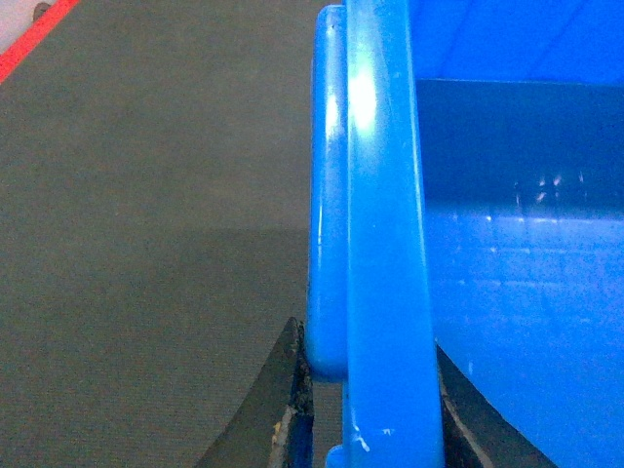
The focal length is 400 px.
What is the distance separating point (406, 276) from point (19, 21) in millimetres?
894

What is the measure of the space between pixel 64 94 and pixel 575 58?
60.4cm

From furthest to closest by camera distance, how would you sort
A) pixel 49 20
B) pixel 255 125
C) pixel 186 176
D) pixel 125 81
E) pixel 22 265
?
pixel 49 20
pixel 125 81
pixel 255 125
pixel 186 176
pixel 22 265

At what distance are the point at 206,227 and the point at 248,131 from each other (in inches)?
6.61

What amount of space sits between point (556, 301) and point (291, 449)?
0.744 feet

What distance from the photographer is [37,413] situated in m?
0.285

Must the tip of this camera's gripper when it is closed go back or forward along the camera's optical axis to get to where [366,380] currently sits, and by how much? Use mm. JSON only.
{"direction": "back", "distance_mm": 35}

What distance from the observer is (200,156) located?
0.470 m

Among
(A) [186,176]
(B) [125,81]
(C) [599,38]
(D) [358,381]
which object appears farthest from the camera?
(B) [125,81]

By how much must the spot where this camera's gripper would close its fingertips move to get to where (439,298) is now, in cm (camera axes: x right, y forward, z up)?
(6.1, 13.3, -1.0)

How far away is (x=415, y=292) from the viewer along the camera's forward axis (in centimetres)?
6.9

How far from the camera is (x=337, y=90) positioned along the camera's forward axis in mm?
87

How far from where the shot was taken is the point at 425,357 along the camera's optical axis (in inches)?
2.61

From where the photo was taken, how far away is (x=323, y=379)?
0.247 feet

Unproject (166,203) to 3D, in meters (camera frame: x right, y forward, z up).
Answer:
(-0.165, 0.419, 0.043)

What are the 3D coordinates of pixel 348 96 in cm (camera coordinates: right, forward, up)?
(0.6, 8.5, 3.2)

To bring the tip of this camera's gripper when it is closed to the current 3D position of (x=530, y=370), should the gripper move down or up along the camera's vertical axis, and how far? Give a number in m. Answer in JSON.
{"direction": "down", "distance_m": 0.050}

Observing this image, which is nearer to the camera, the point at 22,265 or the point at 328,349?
the point at 328,349

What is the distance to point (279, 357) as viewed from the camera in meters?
0.082

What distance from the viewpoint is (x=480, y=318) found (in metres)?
0.232

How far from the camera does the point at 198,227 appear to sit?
1.307ft

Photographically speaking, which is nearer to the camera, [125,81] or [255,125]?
[255,125]

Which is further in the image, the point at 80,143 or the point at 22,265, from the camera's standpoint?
the point at 80,143

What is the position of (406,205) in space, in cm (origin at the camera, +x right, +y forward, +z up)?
(1.6, 7.4, 0.7)

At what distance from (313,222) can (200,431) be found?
0.261m

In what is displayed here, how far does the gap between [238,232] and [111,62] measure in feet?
1.360

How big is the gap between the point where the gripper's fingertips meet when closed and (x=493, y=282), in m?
0.169
